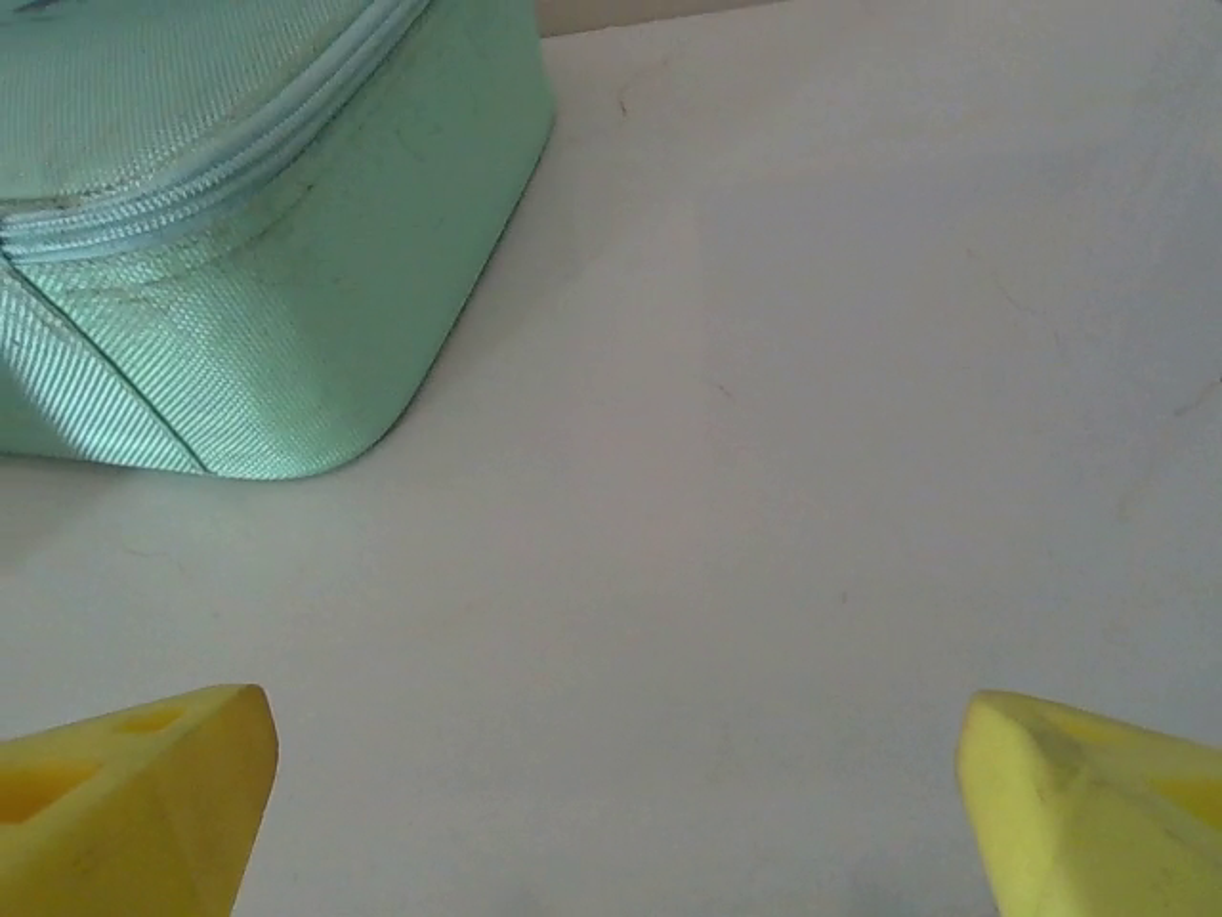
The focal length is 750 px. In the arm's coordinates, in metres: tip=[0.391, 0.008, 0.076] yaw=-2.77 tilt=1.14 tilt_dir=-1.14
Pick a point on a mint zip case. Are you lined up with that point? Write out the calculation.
Mint zip case: at (210, 211)
Going straight down, the gripper lands at: (657, 840)
Error right in the picture ≈ -0.081 m
Error up in the picture ≈ 0.100 m
Picture right, in the arm's axes = (cos(yaw), sin(yaw)) = (cos(-2.77), sin(-2.77)) = (-0.932, -0.363)
Picture up, in the arm's axes = (-sin(yaw), cos(yaw)) = (0.363, -0.932)
Move = error right · picture right + error up · picture up = -0.081 · (-0.932, -0.363) + 0.100 · (0.363, -0.932) = (0.112, -0.064) m
New position = tip + move = (0.391, 0.008) + (0.112, -0.064) = (0.503, -0.056) m
Distance to move = √(0.112² + (-0.064)²) = 0.129 m
Lined up (within 0.02 m)? 0.129 ≥ 0.02, so no
